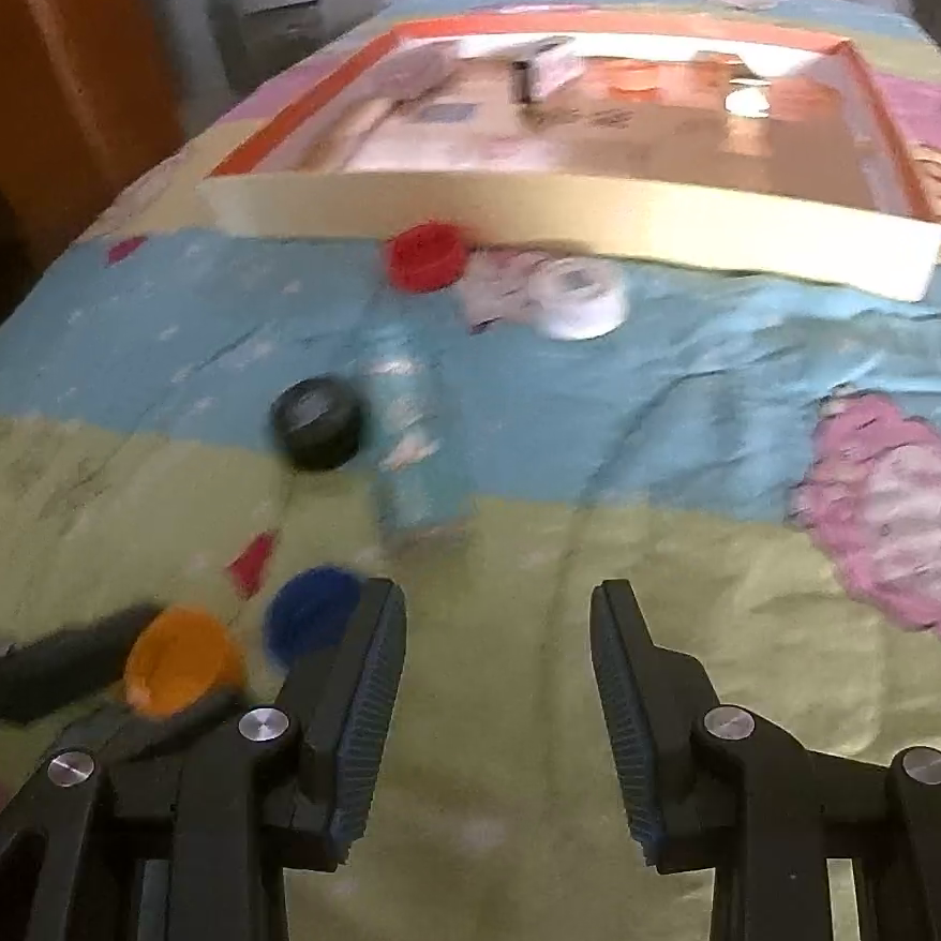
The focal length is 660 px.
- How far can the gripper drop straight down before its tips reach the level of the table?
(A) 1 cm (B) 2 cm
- (B)
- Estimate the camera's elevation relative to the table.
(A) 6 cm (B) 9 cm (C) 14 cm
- (C)
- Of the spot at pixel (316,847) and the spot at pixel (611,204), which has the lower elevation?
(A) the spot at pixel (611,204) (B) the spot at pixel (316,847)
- (A)
